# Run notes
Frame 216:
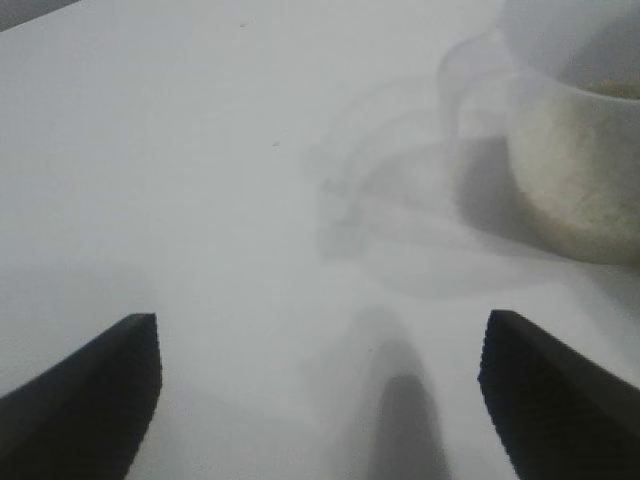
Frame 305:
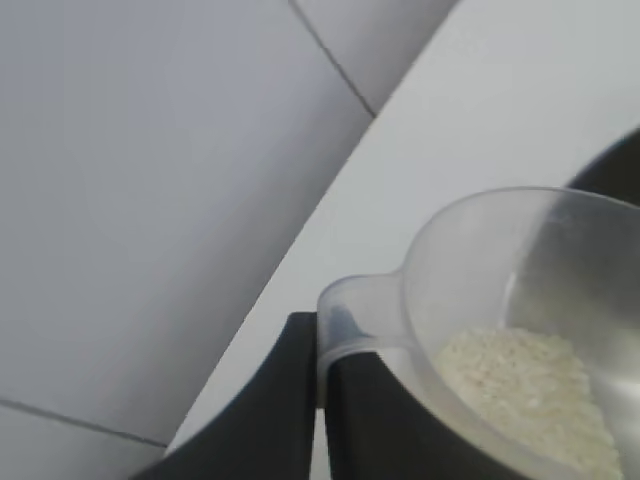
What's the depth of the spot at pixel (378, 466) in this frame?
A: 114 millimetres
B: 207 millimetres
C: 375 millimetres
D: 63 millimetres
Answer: D
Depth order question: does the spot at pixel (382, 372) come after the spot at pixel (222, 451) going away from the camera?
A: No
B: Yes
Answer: B
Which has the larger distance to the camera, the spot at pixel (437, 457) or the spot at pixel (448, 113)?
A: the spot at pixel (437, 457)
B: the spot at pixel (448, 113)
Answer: B
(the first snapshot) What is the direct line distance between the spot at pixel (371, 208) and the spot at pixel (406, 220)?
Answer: 15 millimetres
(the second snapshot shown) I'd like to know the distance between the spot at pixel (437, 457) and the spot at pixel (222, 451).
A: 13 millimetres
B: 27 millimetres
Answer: B
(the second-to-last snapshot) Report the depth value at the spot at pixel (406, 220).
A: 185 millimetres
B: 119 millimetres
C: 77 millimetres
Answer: A
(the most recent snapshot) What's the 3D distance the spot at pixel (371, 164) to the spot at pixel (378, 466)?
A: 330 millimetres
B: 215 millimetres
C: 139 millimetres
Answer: A
